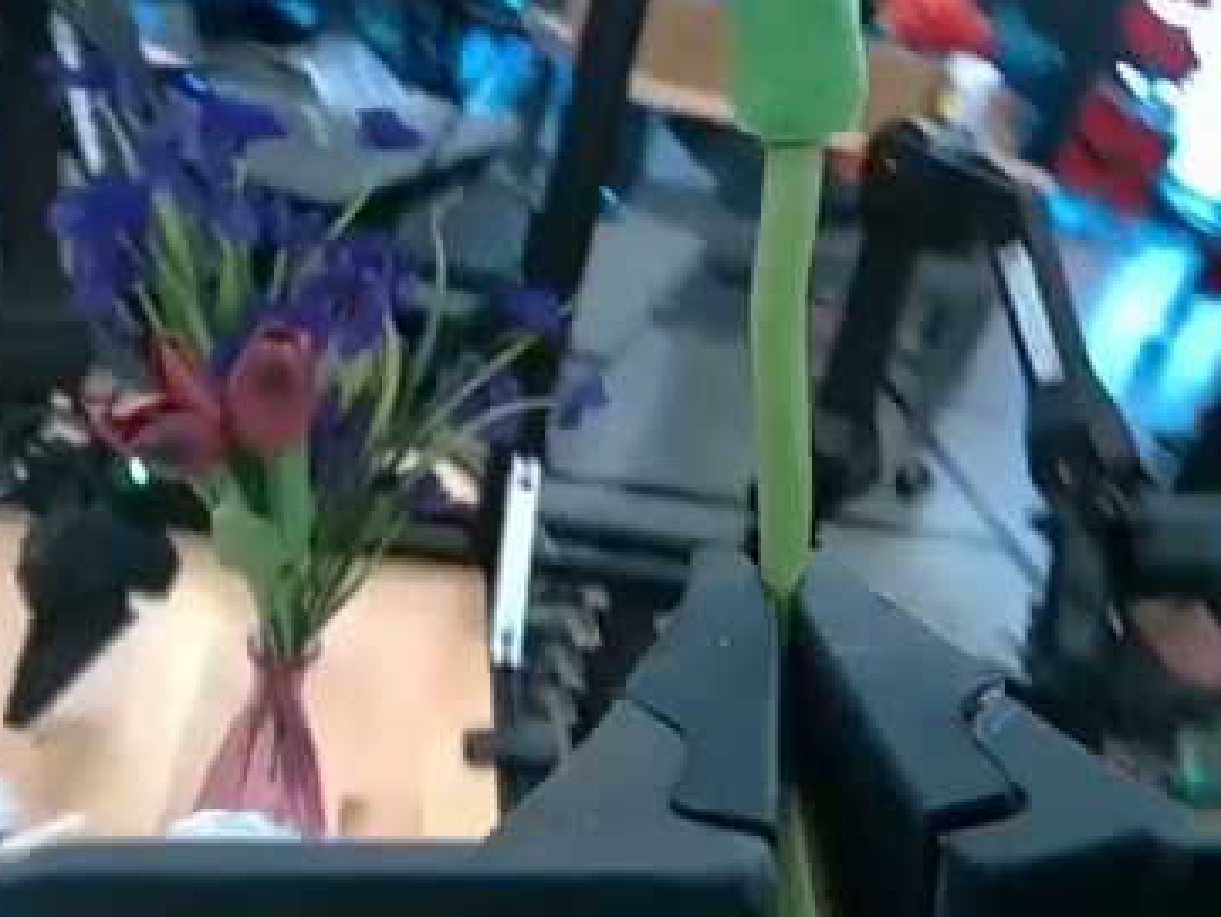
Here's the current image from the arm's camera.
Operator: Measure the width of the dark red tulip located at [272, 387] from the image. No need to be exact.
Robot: Approximately 3 cm
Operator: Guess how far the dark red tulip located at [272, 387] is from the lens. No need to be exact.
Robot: Approximately 42 cm
